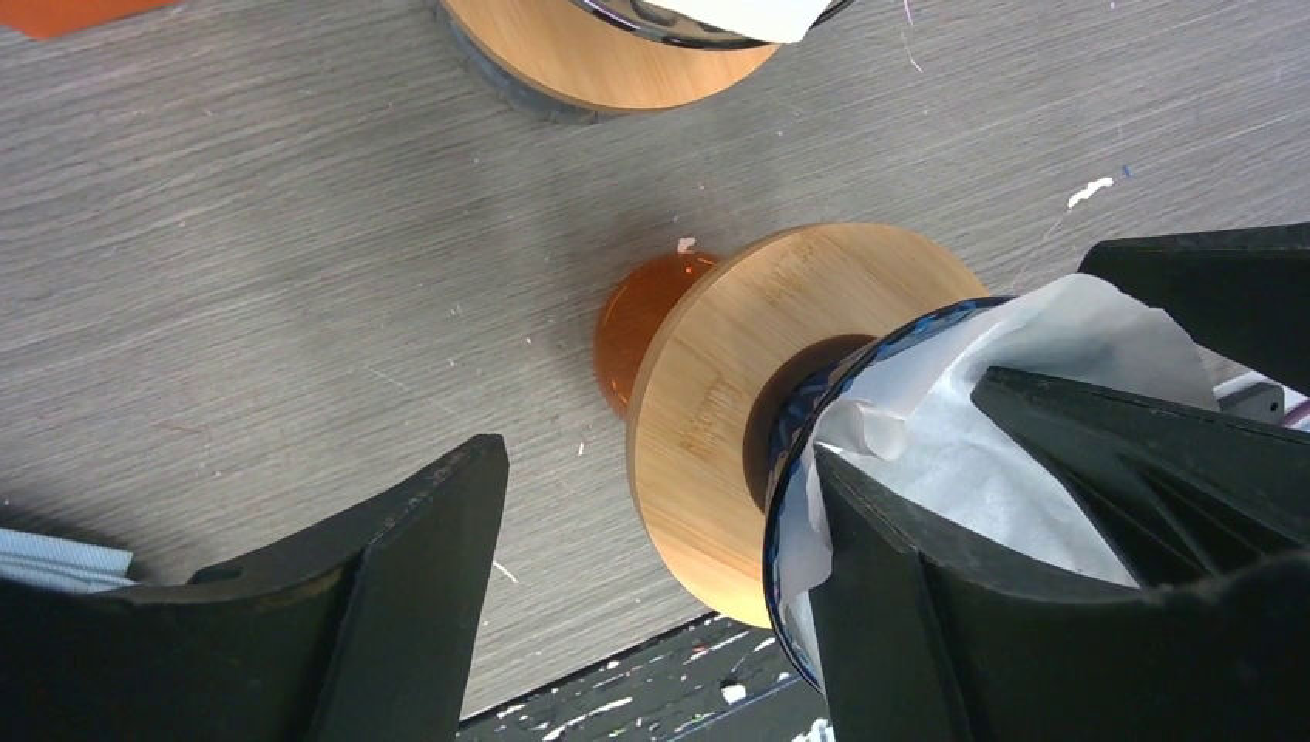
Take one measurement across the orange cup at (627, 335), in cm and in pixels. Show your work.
Real size ≈ 7.2 cm
Endpoints: (598, 383), (681, 251)
Apparent size = sqrt((681 - 598)^2 + (383 - 251)^2) = 156 px
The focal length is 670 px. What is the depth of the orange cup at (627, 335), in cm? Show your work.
Distance from the camera = focal length * real size / apparent size = 670 * 7.2 / 156 = 30.9 cm
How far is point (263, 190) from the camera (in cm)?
25.5
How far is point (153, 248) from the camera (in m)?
0.250
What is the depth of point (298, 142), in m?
0.255
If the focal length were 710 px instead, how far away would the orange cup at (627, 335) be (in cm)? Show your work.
Distance from the camera = focal length * real size / apparent size = 710 * 7.2 / 156 = 32.8 cm
